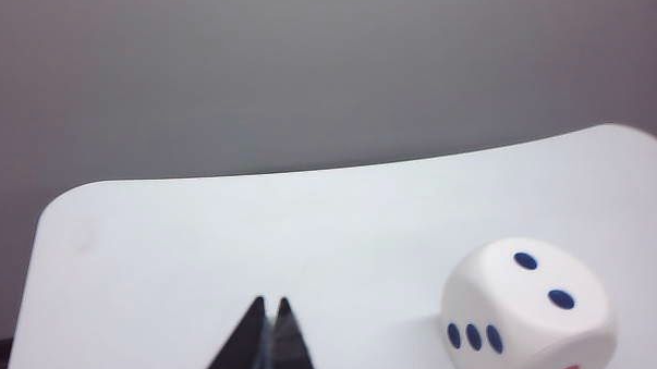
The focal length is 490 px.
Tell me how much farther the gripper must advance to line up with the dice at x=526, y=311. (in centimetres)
13.3 cm
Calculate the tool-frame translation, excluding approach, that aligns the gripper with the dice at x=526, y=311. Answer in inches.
5.1 in to the right, 6.2 in down
